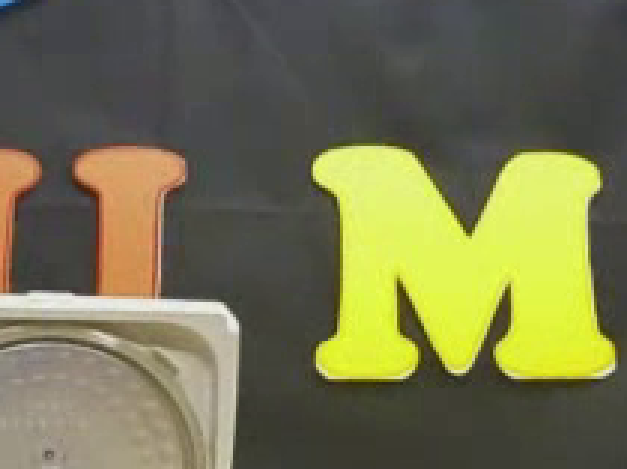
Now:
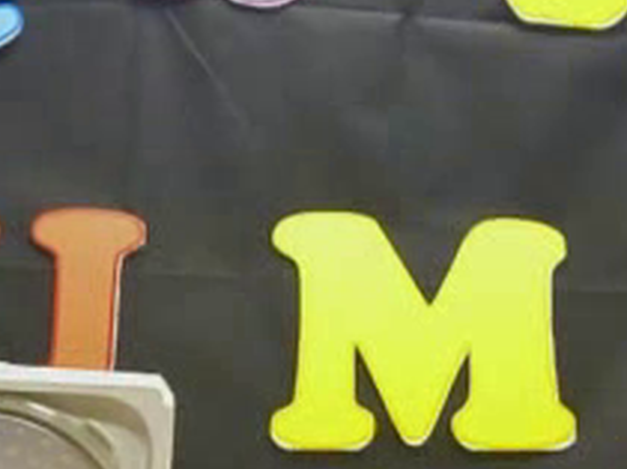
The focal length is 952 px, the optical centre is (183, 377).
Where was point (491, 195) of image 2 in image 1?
[526, 130]
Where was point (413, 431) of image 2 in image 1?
[456, 361]
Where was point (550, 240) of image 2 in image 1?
[586, 173]
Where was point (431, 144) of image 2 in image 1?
[465, 81]
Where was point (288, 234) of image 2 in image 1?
[328, 168]
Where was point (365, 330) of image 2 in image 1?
[407, 261]
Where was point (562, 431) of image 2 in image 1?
[603, 360]
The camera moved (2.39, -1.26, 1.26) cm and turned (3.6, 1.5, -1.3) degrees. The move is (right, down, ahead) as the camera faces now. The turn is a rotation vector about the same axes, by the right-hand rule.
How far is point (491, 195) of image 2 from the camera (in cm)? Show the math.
Same point in image 1: (526, 130)
Lens distortion: too large to triangulate
Depth ≈ 105.3 cm
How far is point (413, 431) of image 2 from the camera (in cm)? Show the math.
Same point in image 1: (456, 361)
Lens distortion: too large to triangulate
Depth ≈ 102.2 cm
